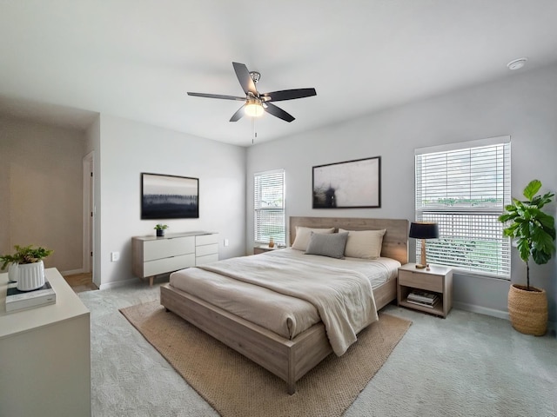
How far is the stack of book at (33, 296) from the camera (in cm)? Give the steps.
Endpoints: (5, 300), (55, 292)
Real size ≈ 27.0 cm
Size in pixels = √((55 − 5)² + (300 − 292)²) = 51 px
Focal length ≈ 250 px
Distance = focal length × real size / size in pixels = 250 × 27.0 / 51 = 132.4 cm
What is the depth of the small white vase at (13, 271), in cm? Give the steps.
Endpoints: (12, 262), (12, 282)
Real size ≈ 12.8 cm
Size in pixels = 282 − 262 = 20 px
Distance = focal length × real size / size in pixels = 250 × 12.8 / 20 = 160.0 cm
